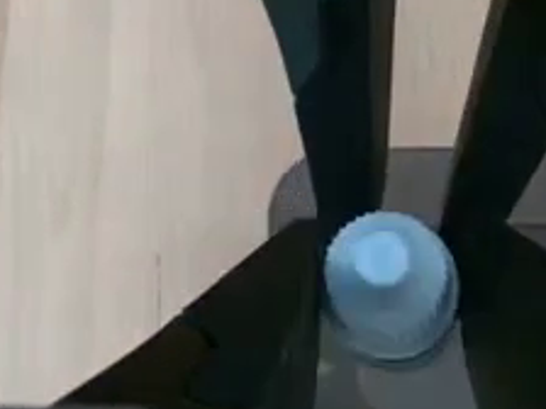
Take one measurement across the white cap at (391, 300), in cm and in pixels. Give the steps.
Actual size ≈ 1.9 cm
Edges: (391, 213), (391, 361)
Apparent size = 361 − 213 = 148 px
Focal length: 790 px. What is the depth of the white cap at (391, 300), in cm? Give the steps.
Distance from the camera = focal length × actual size / apparent size = 790 × 1.9 / 148 = 10.1 cm
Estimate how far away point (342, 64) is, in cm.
10.7
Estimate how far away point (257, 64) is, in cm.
37.1
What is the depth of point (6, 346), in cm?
31.9
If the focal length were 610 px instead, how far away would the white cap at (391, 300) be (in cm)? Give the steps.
Distance from the camera = focal length × actual size / apparent size = 610 × 1.9 / 148 = 7.8 cm
